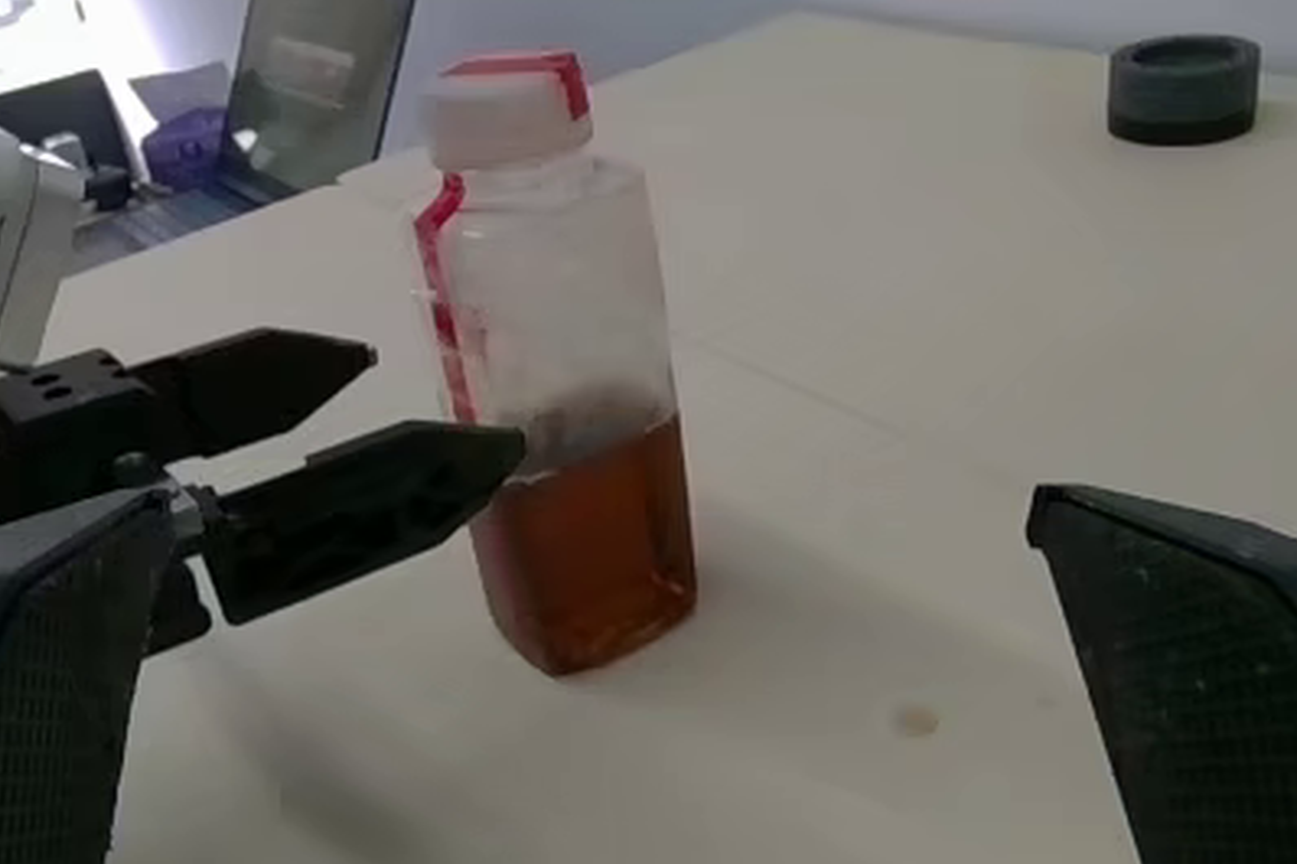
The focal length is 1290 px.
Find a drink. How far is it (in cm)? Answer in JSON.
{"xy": [578, 546], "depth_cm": 34.9}
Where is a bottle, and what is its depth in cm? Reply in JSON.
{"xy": [536, 236], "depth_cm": 31.3}
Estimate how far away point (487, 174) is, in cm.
30.9
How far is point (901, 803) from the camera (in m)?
0.294
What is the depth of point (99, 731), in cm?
8.5
